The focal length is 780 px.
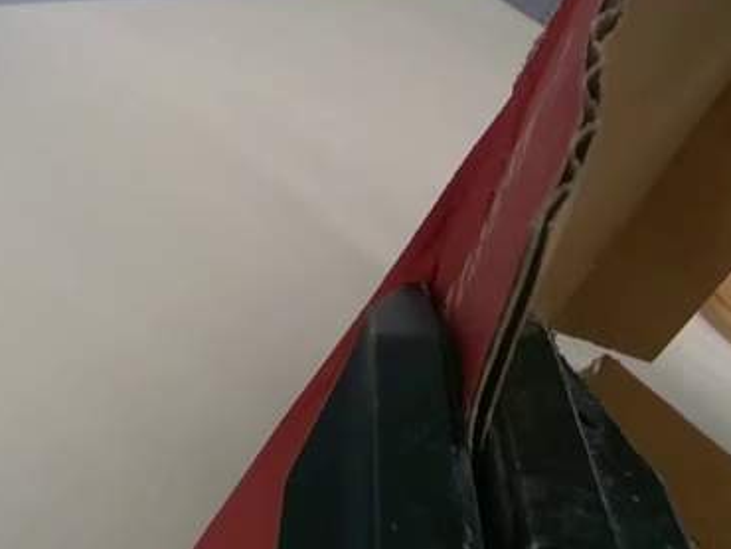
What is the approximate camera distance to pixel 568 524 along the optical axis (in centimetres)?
6.0

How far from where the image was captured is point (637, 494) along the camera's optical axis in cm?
6.4

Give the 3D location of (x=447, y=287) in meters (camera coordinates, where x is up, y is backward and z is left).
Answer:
(-0.001, -0.083, -0.009)

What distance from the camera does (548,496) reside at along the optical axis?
0.202ft

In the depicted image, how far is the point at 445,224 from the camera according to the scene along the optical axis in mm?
97

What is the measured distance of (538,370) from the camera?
73 millimetres

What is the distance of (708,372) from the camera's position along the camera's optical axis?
0.46 m

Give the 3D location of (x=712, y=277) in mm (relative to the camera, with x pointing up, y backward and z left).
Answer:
(-1, -283, -127)

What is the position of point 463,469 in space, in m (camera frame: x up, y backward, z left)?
(-0.015, -0.062, -0.008)

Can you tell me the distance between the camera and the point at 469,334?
0.07 metres

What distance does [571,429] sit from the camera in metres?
0.07

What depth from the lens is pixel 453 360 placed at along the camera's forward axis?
7.2cm
